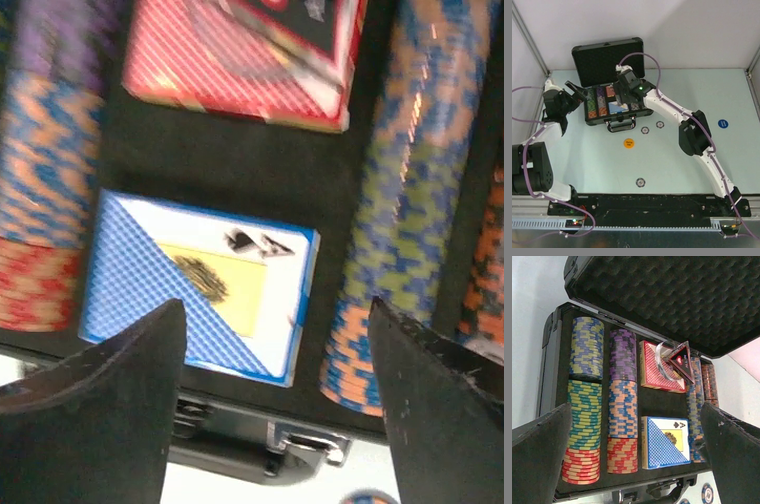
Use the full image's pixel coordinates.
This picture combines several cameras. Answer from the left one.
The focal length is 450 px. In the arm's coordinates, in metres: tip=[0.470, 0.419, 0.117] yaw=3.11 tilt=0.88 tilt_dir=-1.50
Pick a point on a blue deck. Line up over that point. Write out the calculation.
Blue deck: pixel (190, 277)
Spot straight below the gripper: (286, 295)
Gap right in the picture ≈ -0.040 m
Gap up in the picture ≈ 0.007 m
Picture right, in the arm's axes = (cos(yaw), sin(yaw)) = (cos(3.11), sin(3.11)) = (-1.000, 0.032)
Picture up, in the arm's axes = (-sin(yaw), cos(yaw)) = (-0.032, -1.000)
Move = gap right × picture right + gap up × picture up = -0.040 × (-1.000, 0.032) + 0.007 × (-0.032, -1.000) = (0.040, -0.008) m
Target = tip + move = (0.470, 0.419) + (0.040, -0.008) = (0.510, 0.411) m
Distance to move = √(0.040² + (-0.008)²) = 0.041 m
Lined up before moving (within 0.02 m)? 0.041 ≥ 0.02, so no
